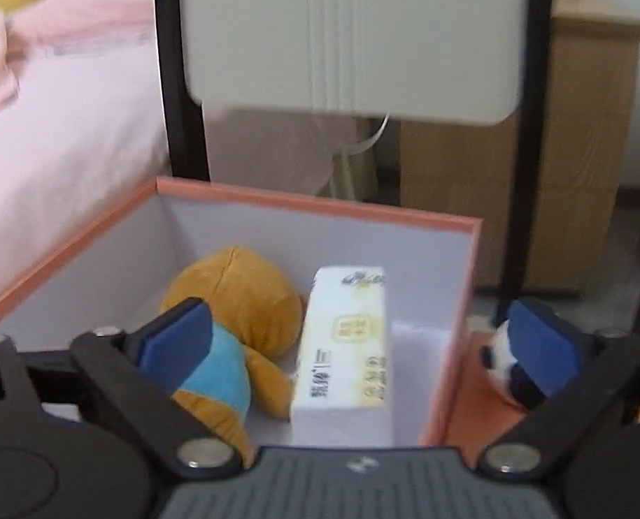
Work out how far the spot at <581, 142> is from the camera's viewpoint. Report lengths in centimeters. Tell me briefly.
Maybe 76.0 centimeters.

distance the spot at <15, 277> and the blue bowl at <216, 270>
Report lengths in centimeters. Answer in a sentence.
There isn't a blue bowl in this view.

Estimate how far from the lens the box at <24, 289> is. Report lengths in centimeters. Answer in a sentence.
It's roughly 33.9 centimeters from the lens.

